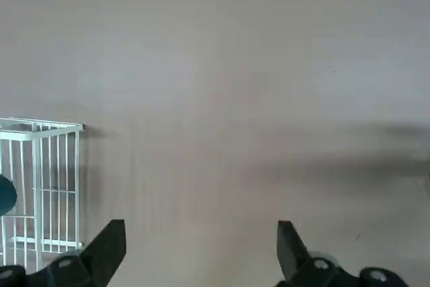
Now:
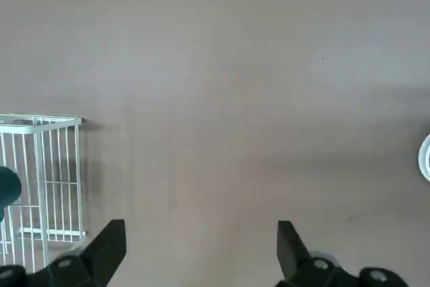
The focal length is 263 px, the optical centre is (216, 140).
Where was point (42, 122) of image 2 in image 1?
[42, 128]
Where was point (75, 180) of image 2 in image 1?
[73, 189]
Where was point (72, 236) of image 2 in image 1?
[68, 247]
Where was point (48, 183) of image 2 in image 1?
[45, 191]
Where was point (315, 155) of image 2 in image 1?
[323, 168]
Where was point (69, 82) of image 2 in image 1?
[71, 87]
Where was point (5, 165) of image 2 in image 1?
[0, 172]
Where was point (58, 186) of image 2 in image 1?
[55, 194]
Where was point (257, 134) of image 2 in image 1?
[264, 145]
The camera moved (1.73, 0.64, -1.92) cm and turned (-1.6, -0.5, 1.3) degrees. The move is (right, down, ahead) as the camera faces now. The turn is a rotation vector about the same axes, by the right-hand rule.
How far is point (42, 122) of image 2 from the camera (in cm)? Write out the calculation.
In image 1: (42, 128)
Lens distortion: small
Corrected for the turn = (42, 128) rotated by (1.6, 0.5, -1.3) degrees = (45, 125)
Parallax in x = 45 − 42 = 3 px, too small to triangulate
Depth by eye ≈ 62.5 cm
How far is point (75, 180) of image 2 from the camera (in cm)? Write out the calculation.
In image 1: (73, 189)
Lens distortion: small
Corrected for the turn = (73, 189) rotated by (1.6, 0.5, -1.3) degrees = (78, 184)
Parallax in y = 184 − 180 = 4 px, too small to triangulate
Depth by eye ≈ 65.2 cm
